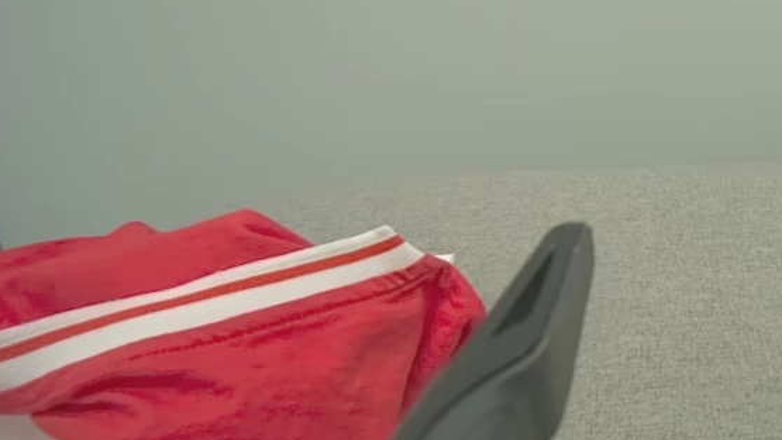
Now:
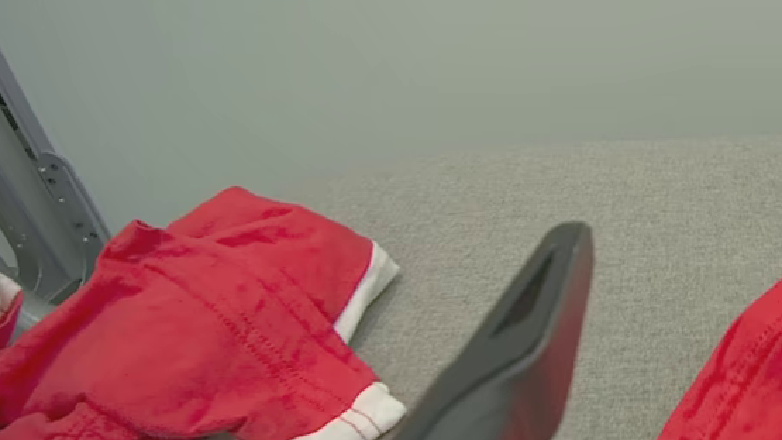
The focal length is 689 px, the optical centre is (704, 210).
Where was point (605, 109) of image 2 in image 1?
[536, 135]
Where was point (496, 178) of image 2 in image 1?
[414, 209]
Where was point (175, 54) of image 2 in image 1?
[83, 76]
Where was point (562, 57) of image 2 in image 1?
[493, 83]
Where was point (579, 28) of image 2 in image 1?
[510, 55]
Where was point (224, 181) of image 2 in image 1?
[135, 208]
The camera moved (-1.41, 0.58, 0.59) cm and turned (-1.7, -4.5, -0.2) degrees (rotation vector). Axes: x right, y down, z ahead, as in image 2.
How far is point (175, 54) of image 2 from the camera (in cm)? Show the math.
In image 1: (83, 76)
Lens distortion: too large to triangulate
Depth by eye ≈ 71.2 cm
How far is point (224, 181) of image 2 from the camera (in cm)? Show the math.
In image 1: (135, 208)
Lens distortion: too large to triangulate
Depth by eye ≈ 79.1 cm
